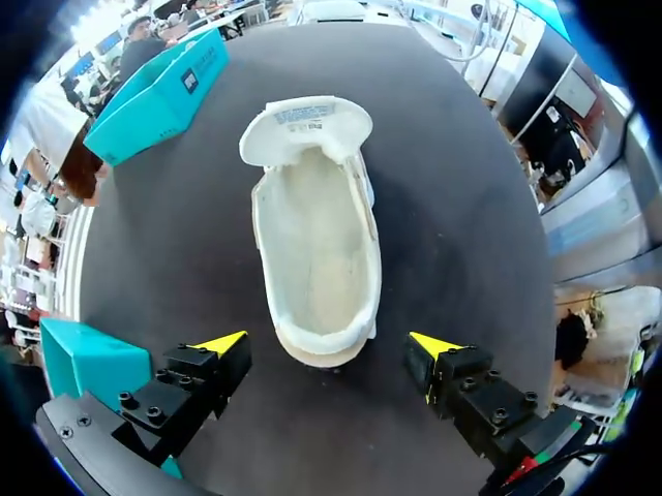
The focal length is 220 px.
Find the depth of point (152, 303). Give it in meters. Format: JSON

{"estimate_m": 0.237}

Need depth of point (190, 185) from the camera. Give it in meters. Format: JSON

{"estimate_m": 0.282}

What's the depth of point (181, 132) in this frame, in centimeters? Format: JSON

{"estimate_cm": 32.2}

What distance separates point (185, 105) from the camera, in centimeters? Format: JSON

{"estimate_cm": 29.5}

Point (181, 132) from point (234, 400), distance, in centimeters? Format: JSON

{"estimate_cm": 48.0}

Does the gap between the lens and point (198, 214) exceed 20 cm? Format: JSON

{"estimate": true}

